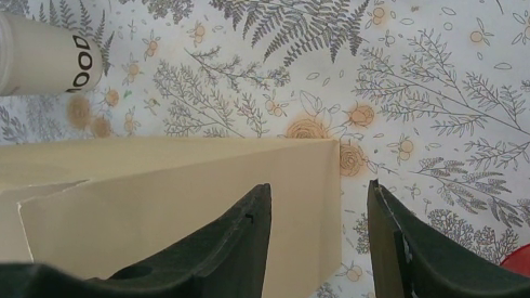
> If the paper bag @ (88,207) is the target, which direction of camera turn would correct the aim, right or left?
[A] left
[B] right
A
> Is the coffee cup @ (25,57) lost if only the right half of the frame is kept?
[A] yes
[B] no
A
